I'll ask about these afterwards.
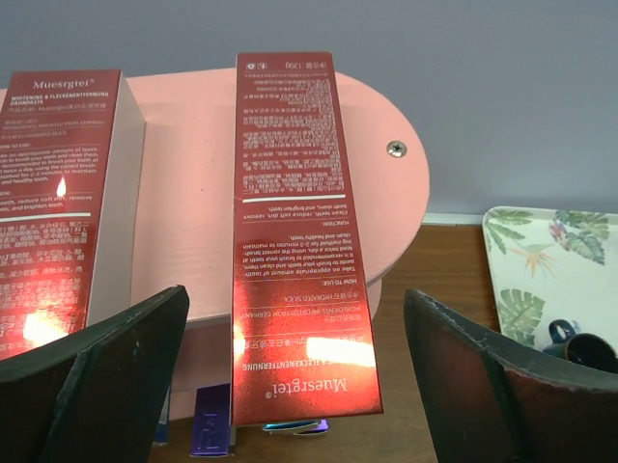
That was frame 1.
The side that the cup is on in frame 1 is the right.
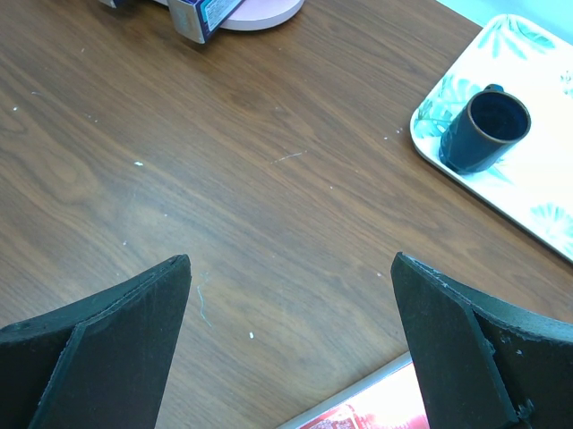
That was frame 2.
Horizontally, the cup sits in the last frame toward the right.
